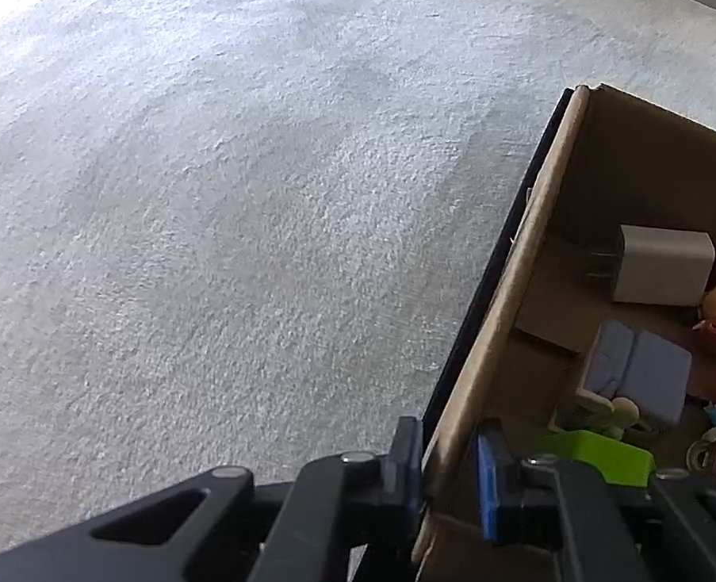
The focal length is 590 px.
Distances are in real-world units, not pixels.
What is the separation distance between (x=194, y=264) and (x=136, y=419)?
83 mm

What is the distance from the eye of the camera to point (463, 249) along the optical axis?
0.286 metres

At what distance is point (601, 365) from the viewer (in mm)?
191

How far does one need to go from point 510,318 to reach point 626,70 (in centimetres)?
38.6

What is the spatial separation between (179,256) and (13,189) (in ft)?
0.473

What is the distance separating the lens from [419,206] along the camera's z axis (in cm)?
30.4

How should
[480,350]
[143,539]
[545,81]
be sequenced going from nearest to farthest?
1. [143,539]
2. [480,350]
3. [545,81]

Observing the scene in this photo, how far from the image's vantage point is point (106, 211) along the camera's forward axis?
307mm

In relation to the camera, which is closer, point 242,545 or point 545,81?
point 242,545

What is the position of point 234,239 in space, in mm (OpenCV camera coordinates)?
(-62, -26, 291)

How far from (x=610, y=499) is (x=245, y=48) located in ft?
1.374

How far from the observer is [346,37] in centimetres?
43.0

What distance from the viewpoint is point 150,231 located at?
0.297 meters

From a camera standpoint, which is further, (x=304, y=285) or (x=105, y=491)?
(x=304, y=285)

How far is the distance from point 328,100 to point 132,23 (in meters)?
0.236

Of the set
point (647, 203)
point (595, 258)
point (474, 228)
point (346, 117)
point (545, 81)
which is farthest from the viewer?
point (545, 81)

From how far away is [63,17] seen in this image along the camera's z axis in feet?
1.579

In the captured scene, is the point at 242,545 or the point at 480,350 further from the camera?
the point at 480,350

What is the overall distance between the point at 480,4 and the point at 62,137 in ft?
1.226

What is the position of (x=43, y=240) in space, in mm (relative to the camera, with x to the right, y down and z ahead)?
(-178, -27, 296)

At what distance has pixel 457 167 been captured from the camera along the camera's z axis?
1.063 feet

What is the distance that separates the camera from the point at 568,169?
0.798ft

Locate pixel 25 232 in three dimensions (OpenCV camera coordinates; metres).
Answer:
(-0.193, -0.032, 0.300)
